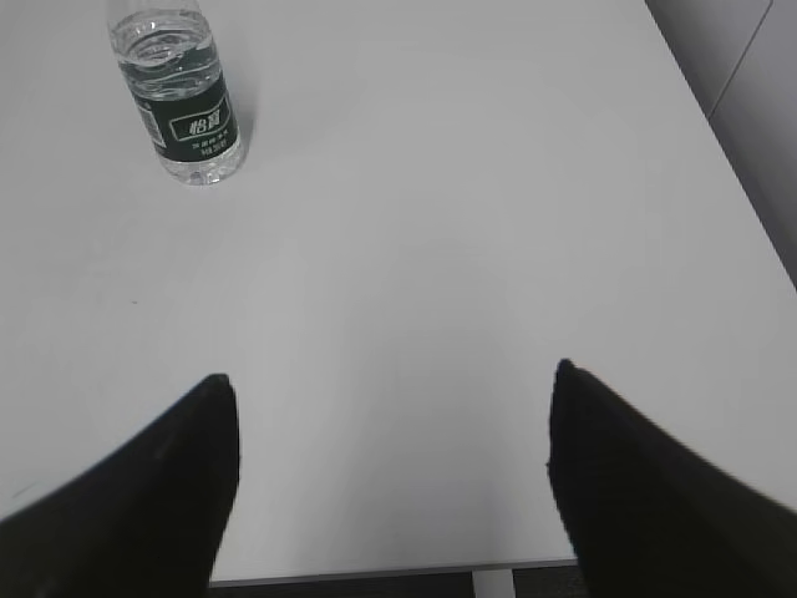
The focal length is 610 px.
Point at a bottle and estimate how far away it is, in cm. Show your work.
Location: (181, 99)
Endpoints: (134, 99), (224, 73)
Apparent span = √((224 − 134)² + (99 − 73)²) = 94 px
Real span ≈ 5.8 cm
Depth = focal length × real span ÷ apparent span = 610 × 5.8 ÷ 94 = 37.6 cm
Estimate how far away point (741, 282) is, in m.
0.411
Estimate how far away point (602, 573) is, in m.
0.097
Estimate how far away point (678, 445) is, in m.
0.090
